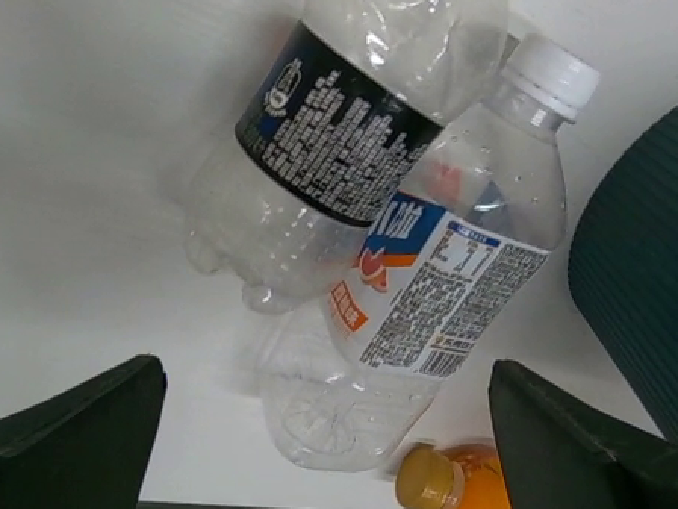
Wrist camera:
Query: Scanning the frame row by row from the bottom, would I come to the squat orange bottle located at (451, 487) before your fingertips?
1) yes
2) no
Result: 1) yes
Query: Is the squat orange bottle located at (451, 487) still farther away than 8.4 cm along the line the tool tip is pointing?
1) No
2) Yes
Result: 1) No
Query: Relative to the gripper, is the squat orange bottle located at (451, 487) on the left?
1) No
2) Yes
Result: 1) No
